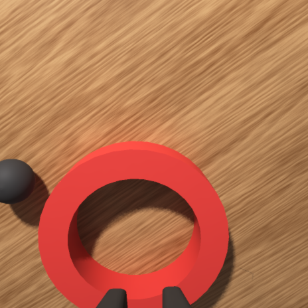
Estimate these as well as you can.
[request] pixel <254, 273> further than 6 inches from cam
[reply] Yep
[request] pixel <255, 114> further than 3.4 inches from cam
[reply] Yep
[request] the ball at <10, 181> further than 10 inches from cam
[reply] Nope
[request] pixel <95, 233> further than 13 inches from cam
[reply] Nope
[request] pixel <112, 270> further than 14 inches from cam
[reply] Nope
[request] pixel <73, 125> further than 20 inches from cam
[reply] Nope
